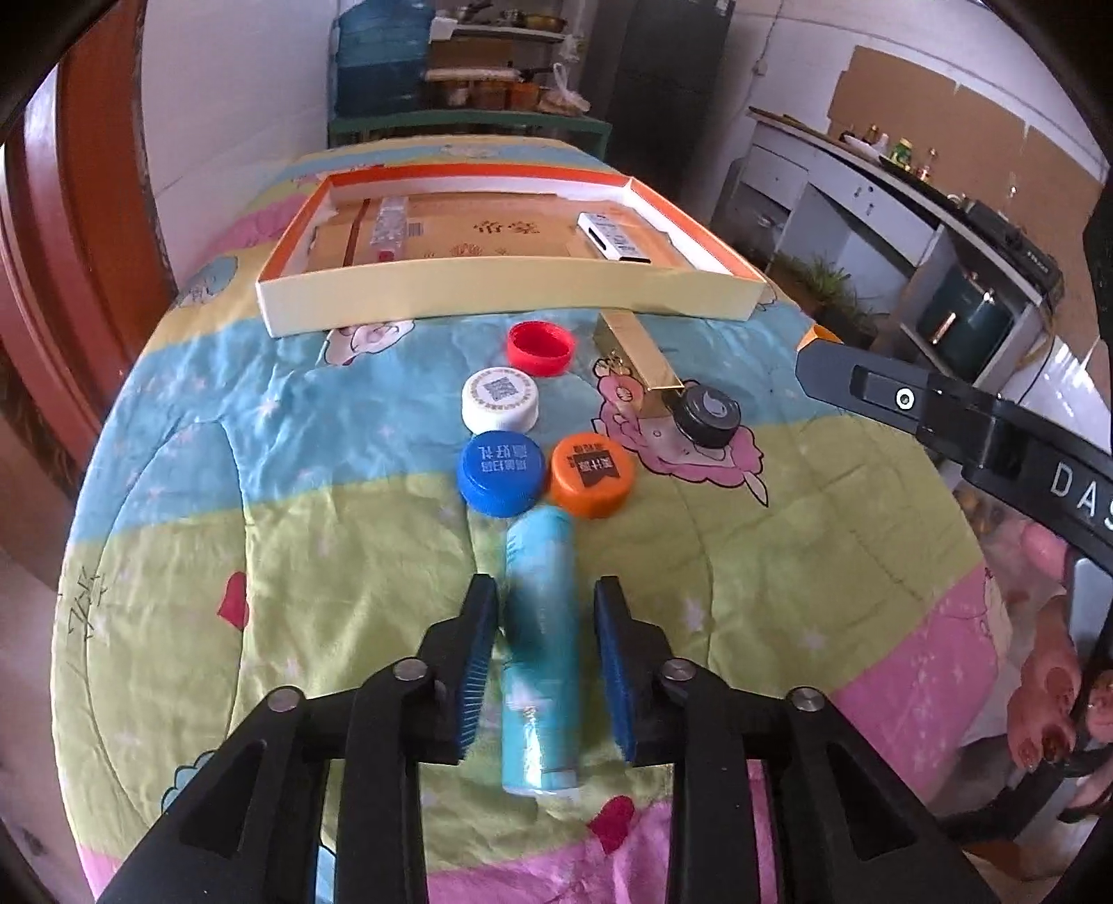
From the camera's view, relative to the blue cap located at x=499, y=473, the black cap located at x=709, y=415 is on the right.
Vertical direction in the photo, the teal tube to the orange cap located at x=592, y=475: up.
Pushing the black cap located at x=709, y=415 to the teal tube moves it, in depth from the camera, closer
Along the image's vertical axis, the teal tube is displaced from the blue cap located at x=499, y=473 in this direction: down.
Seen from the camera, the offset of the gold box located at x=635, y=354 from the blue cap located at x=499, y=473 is 0.05 m right, 0.05 m up and 0.04 m forward.
